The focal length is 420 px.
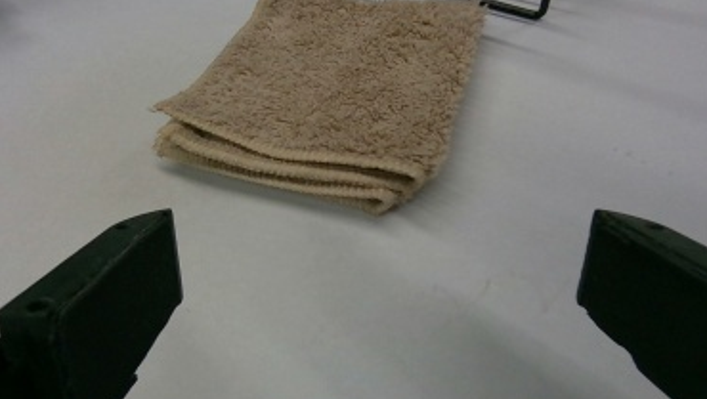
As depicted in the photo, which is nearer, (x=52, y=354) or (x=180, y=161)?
(x=52, y=354)

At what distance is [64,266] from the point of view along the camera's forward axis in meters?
0.067

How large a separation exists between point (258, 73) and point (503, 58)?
0.122 meters

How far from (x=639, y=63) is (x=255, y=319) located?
201mm

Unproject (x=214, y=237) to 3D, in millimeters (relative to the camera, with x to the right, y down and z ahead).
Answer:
(-57, 16, 168)

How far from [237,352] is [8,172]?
0.569ft

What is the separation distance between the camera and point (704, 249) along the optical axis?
0.236ft

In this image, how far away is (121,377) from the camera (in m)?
0.068

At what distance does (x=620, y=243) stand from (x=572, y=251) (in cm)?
7.0

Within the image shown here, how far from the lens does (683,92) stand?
0.178 meters

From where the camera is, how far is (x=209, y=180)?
7.38 inches

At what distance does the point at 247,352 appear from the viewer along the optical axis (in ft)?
0.455

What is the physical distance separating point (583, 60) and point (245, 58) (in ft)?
0.542

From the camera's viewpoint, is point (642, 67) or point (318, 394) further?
point (642, 67)

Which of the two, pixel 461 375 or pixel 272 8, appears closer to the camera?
pixel 461 375

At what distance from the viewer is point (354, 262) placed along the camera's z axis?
153mm

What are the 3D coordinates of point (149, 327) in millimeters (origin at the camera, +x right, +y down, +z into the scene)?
(-38, 24, 77)

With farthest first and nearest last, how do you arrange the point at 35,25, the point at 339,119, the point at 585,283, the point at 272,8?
the point at 35,25
the point at 272,8
the point at 339,119
the point at 585,283

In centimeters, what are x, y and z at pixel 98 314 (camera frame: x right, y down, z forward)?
(-4.0, 1.8, 6.3)

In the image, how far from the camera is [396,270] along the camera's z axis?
0.149 meters

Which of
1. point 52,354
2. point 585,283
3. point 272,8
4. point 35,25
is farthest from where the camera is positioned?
point 35,25

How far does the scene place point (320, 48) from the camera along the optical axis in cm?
20.8

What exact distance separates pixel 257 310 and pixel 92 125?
0.158m
